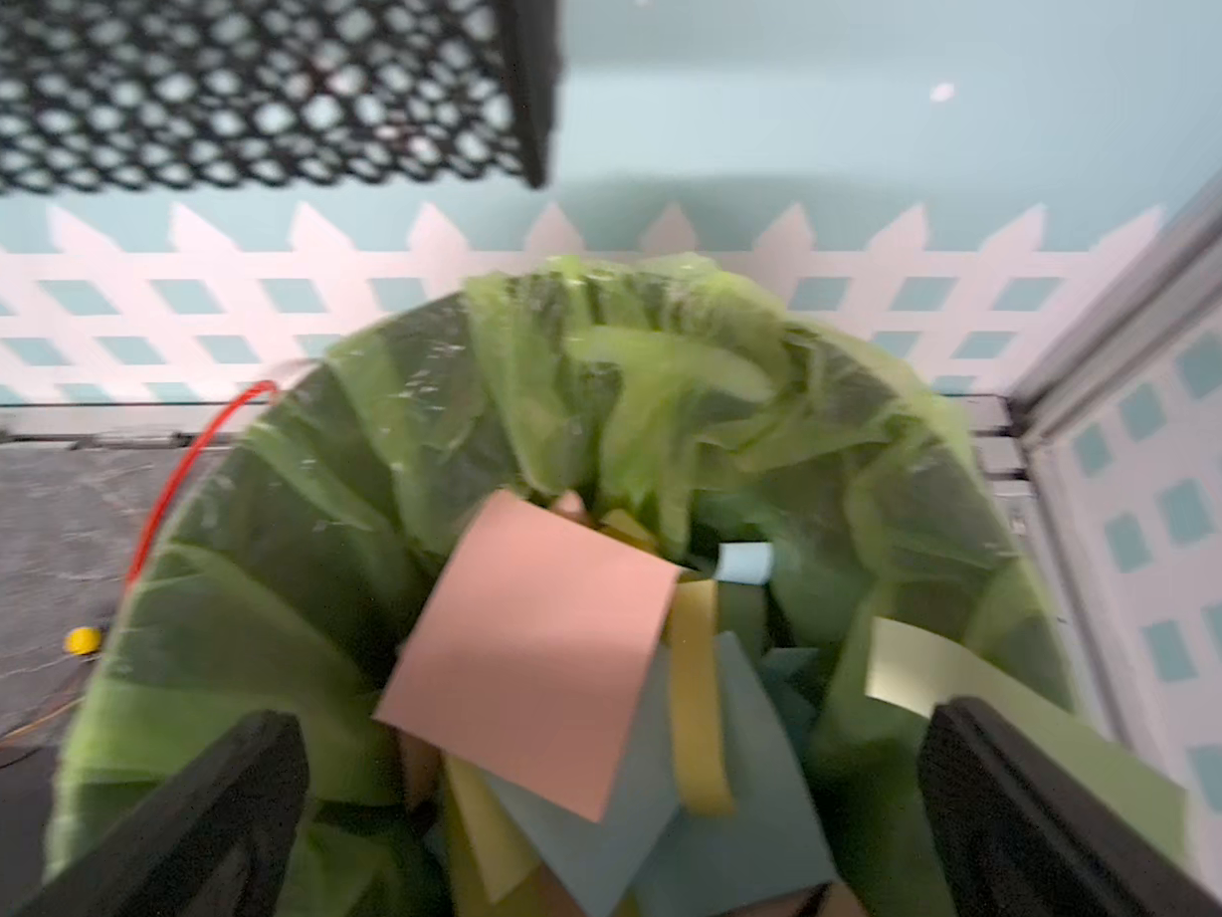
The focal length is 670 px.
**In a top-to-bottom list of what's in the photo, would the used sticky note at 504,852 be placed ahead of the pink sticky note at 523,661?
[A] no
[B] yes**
A

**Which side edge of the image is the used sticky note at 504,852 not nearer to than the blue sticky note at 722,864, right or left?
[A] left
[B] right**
B

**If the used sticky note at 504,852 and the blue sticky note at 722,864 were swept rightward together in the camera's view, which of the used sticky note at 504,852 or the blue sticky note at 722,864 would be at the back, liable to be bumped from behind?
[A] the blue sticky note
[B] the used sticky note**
B

